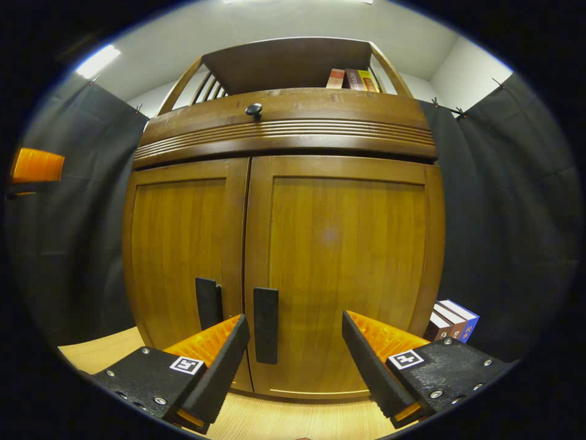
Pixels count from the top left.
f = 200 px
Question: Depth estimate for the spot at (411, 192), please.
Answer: 0.221 meters

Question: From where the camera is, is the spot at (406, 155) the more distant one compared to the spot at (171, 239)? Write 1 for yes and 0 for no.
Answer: 0

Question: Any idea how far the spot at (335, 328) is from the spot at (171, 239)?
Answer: 0.283 meters

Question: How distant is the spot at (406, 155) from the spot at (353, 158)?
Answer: 0.082 meters

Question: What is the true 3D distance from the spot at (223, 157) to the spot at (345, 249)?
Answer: 0.224 meters

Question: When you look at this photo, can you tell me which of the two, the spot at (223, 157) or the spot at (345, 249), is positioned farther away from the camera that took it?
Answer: The spot at (223, 157)

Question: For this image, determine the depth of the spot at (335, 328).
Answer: 0.221 meters

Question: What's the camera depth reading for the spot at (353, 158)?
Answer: 0.234 meters

